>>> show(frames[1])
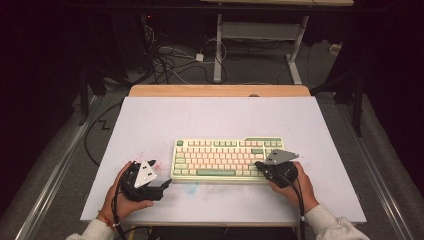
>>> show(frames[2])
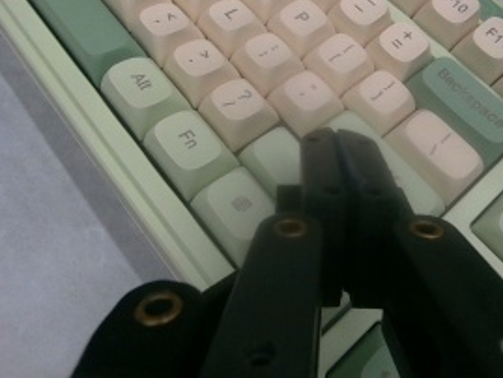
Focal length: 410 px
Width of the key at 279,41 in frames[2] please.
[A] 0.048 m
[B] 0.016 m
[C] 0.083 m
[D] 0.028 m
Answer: B
